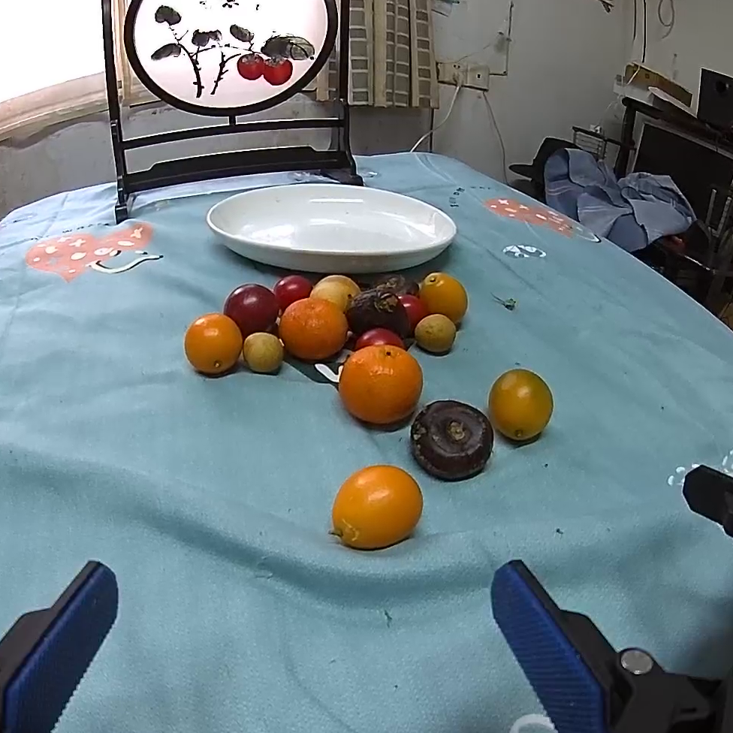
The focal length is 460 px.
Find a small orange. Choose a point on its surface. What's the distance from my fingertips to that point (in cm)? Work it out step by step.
Where the fingertips would meet: pixel (301, 552), depth ~ 13.1 cm
Small orange: pixel (376, 506), depth ~ 18.2 cm
Forward = object depth - fingertip depth = 18.2 - 13.1 = 5.1 cm
Right of the fingertips ~ 3.0 cm
Down from the fingertips ~ -0.5 cm
Straight-line distance = sqrt(forward**2 + right**2 + down**2) = sqrt(5.1**2 + 3.0**2 + (-0.5)**2) = 5.9 cm
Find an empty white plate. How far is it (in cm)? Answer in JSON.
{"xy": [331, 227], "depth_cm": 48.1}
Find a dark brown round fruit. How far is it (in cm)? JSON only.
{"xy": [451, 438], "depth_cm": 22.1}
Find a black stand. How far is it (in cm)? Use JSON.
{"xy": [232, 46], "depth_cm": 47.7}
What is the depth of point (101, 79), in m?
0.897
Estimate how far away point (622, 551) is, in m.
0.161
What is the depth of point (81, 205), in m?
0.629
